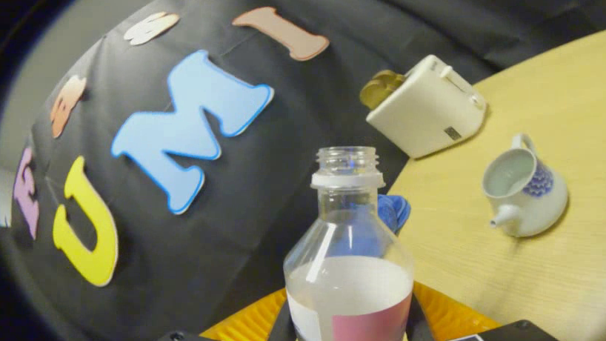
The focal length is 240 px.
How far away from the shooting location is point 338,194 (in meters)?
0.097

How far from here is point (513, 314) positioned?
10.3cm

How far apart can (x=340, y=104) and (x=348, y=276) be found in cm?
54.6

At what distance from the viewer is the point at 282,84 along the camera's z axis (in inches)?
21.95

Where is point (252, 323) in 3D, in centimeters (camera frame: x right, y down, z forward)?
(-2.7, 8.0, 8.8)

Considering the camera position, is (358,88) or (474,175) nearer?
(474,175)

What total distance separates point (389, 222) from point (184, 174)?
1.468ft

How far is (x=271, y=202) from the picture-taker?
1.672 ft

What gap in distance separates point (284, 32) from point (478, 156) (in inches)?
24.81

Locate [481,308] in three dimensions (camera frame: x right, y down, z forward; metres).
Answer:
(0.164, 0.151, 0.140)

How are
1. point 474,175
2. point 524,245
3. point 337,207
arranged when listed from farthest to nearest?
point 474,175 > point 524,245 > point 337,207

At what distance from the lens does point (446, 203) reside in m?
0.326

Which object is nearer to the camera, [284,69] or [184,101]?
[184,101]

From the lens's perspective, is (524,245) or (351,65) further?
(351,65)

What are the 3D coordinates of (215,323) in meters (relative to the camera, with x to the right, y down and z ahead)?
(-0.243, 0.423, 0.448)

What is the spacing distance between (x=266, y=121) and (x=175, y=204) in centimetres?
29.9

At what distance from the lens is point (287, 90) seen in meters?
0.557

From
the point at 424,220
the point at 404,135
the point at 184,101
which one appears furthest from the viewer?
the point at 184,101

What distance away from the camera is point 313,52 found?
59.1 cm

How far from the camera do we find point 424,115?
1.225 ft

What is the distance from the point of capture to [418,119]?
0.395 m

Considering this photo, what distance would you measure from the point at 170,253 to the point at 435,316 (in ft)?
1.833

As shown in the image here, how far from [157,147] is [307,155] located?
0.365 metres
